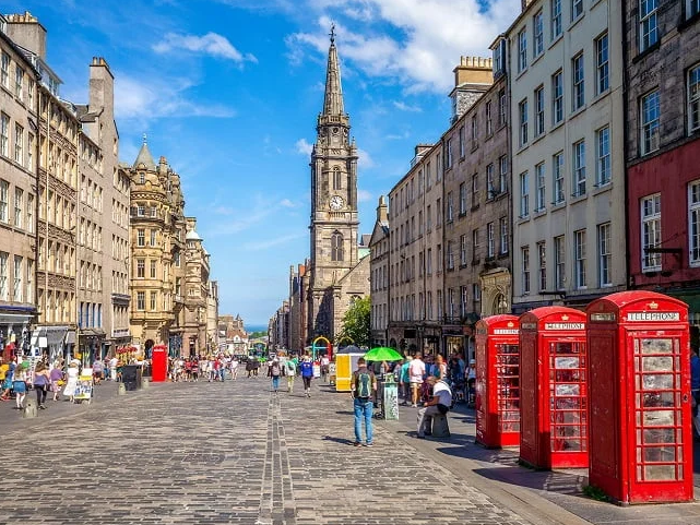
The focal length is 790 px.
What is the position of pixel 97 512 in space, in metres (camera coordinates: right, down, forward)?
(-3.21, 3.18, 10.07)

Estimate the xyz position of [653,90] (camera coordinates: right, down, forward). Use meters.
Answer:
(8.35, -4.75, 21.53)

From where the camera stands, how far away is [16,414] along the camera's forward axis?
24894mm

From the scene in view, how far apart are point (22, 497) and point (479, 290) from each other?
29.6m

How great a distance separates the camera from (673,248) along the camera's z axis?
20.2 m

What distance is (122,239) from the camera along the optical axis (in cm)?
6578

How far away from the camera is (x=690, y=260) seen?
19658 mm

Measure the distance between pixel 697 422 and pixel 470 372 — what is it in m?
10.5

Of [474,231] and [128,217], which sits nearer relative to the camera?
[474,231]

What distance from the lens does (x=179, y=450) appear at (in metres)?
15.9

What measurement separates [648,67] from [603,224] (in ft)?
17.0

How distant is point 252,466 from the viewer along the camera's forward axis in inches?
545

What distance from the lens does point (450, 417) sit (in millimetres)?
22963

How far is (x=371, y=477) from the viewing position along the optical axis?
503 inches

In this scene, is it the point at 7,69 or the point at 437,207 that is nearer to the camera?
the point at 7,69

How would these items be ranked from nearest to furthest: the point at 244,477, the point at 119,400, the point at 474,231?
the point at 244,477 < the point at 119,400 < the point at 474,231

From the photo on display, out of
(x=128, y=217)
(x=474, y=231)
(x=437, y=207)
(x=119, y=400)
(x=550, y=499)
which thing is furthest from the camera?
(x=128, y=217)

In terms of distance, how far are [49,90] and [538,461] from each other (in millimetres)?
43742

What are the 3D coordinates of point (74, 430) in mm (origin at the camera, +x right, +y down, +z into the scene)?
(-6922, 4231, 19919)

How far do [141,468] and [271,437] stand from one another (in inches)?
207

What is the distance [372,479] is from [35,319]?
108 feet

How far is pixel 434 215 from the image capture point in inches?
1899
